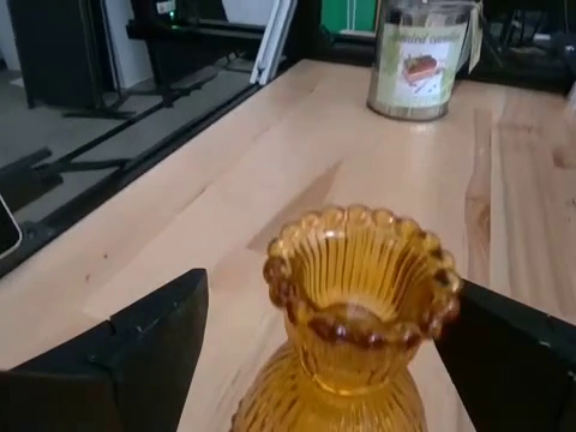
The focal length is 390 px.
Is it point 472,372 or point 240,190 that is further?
point 240,190

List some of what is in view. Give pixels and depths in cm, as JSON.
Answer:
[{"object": "silvery holder", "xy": [421, 60], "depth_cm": 32.3}]

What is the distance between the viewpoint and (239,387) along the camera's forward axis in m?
0.152

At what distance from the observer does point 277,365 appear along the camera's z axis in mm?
109

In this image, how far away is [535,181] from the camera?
275 millimetres

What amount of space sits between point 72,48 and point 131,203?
8.832 feet

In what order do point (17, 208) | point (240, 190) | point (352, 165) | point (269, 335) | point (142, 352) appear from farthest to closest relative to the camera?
point (352, 165) → point (240, 190) → point (17, 208) → point (269, 335) → point (142, 352)

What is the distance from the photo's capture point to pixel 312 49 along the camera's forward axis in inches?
19.59

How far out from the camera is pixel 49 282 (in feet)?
0.633

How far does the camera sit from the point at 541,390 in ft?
0.213

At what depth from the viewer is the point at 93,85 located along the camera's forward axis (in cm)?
252.3

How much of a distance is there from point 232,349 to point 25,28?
297.7cm

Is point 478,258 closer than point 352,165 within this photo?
Yes

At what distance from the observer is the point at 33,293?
187mm

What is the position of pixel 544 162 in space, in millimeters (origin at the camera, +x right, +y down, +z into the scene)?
(197, -41, 297)

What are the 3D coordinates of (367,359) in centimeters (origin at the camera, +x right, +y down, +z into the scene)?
(1.4, 2.5, 6.8)

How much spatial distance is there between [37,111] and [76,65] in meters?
0.472

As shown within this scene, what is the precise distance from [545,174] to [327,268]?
10.46 inches
